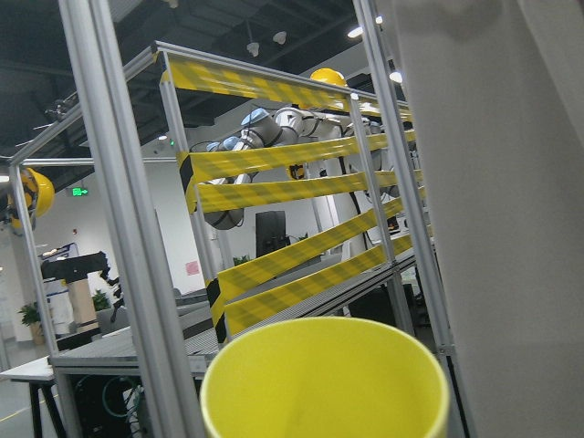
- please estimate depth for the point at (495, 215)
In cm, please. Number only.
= 76.0
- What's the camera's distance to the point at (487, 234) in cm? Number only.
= 76.4
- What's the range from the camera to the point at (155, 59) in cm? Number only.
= 124.4
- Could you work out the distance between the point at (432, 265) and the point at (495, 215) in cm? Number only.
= 14.7
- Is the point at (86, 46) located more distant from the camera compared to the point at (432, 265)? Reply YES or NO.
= NO
